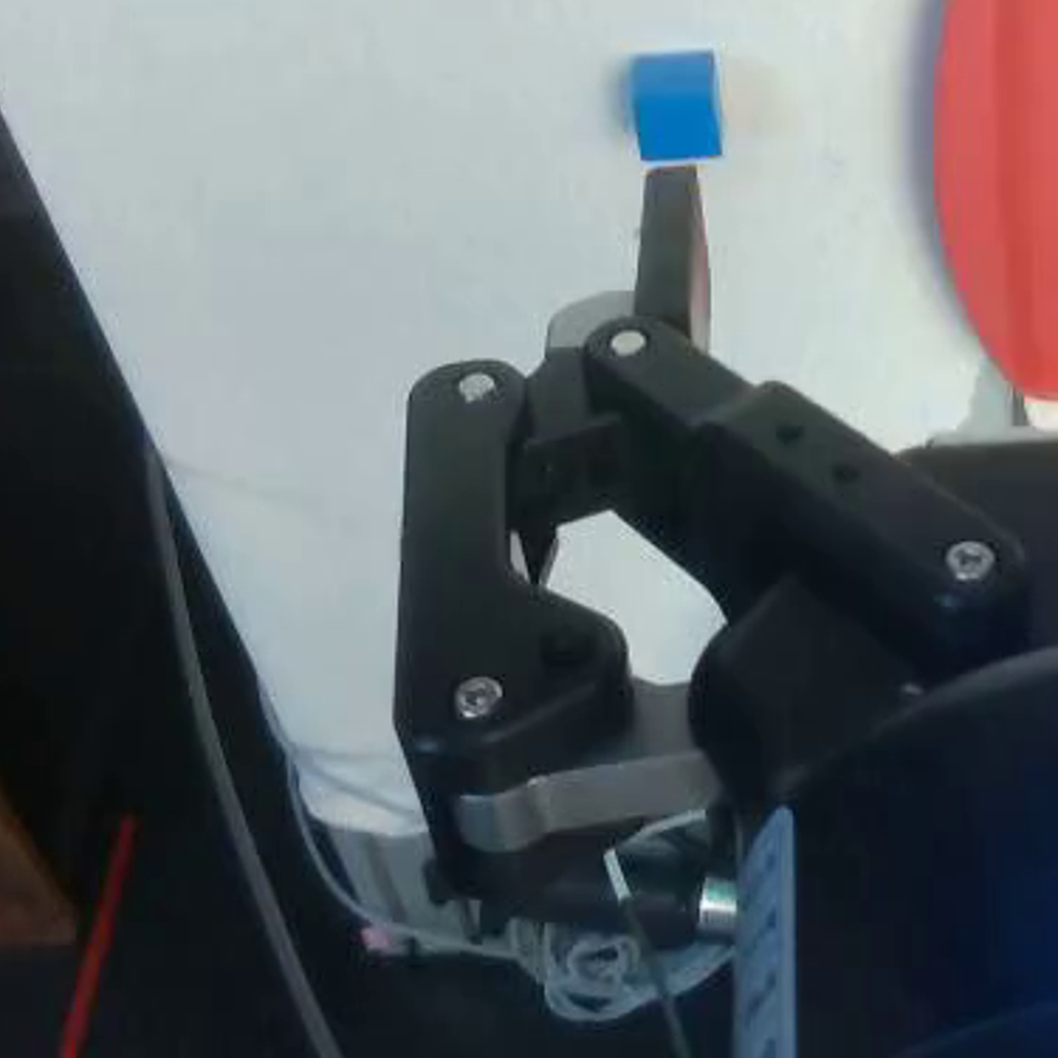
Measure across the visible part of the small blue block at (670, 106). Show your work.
Actual size ≈ 3.0 cm
Edges: (634, 110), (719, 103)
Size in the image = √((719 − 634)² + (110 − 103)²) = 85 px
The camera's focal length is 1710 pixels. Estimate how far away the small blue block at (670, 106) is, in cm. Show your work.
Distance from the camera = focal length × actual size ÷ size in the image = 1710 × 3.0 ÷ 85 = 60.4 cm
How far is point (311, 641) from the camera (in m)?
0.853
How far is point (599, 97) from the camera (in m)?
0.629
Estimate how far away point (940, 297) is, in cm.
69.7
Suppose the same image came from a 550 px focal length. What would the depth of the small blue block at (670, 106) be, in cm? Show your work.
Distance from the camera = focal length × actual size ÷ size in the image = 550 × 3.0 ÷ 85 = 19.4 cm
